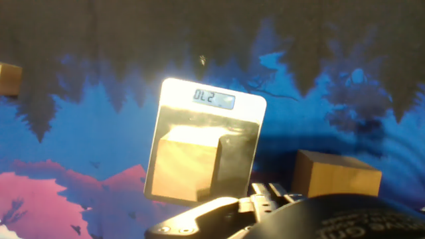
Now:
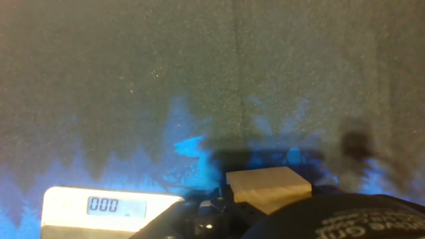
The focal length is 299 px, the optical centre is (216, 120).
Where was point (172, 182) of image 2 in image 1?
[254, 87]
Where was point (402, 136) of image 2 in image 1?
out of view
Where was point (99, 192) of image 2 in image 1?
[203, 86]
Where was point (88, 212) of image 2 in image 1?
[193, 100]
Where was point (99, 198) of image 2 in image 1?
[201, 91]
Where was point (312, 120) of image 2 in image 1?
[378, 47]
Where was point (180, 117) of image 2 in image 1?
[266, 35]
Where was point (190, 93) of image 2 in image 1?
[277, 16]
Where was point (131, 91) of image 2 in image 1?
[230, 11]
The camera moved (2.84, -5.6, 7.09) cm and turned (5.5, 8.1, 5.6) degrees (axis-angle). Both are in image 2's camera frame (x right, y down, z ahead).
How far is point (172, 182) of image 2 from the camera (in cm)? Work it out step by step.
Match in image 1: (254, 87)
Lens distortion: small
Corrected for the turn = (254, 87) rotated by (-5.5, -8.1, -5.6) degrees = (210, 115)
Shift in y = 115 - 182 = -67 px
Pixels from centre = 115 - 120 = -5 px
Depth = (focal length × move down - pixels from centre × move ahead) / shift = (299 × (-5.6) - (-5) × 7.09) / (-67) = (-1674.4 - (-35.45)) / (-67) = -1638.95 / (-67) = 24.5 cm
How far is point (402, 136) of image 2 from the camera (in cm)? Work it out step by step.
Match in image 1: out of view, so can't triangulate
Depth ≈ 26.1 cm
